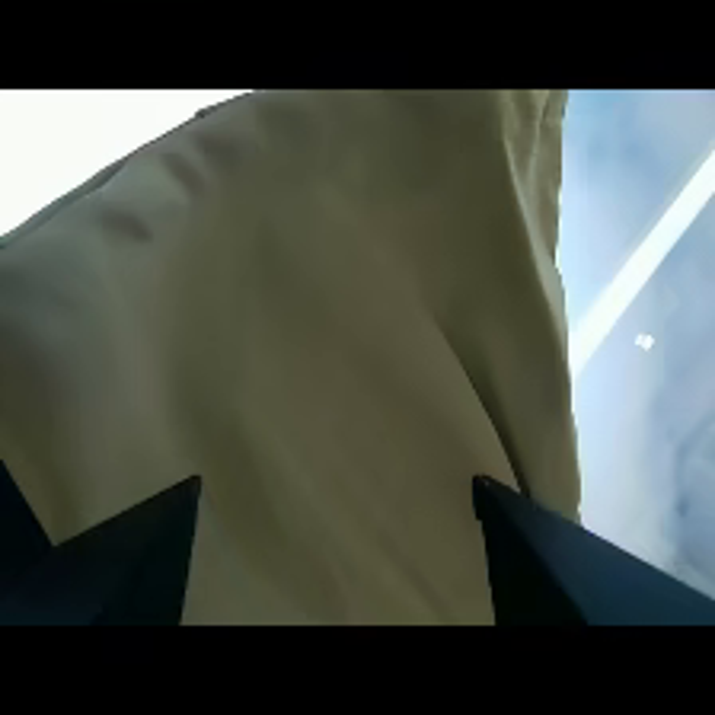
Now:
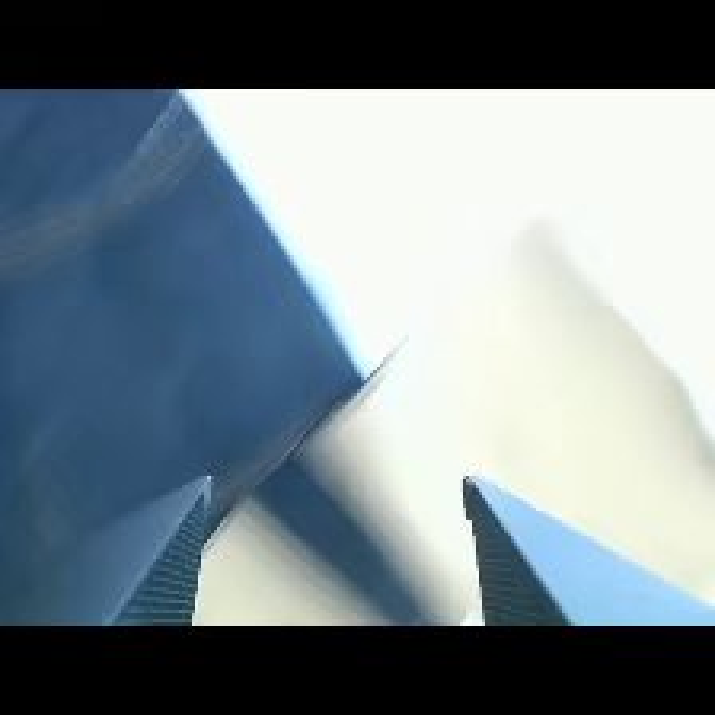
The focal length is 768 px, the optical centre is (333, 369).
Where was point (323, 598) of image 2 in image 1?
out of view
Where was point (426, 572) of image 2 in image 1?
out of view
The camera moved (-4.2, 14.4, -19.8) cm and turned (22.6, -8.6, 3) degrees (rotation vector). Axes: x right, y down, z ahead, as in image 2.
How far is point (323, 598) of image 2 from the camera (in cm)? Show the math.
In image 1: out of view, so can't triangulate
Depth by eye: about 38.7 cm
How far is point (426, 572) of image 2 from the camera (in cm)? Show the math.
In image 1: out of view, so can't triangulate
Depth by eye: about 40.8 cm
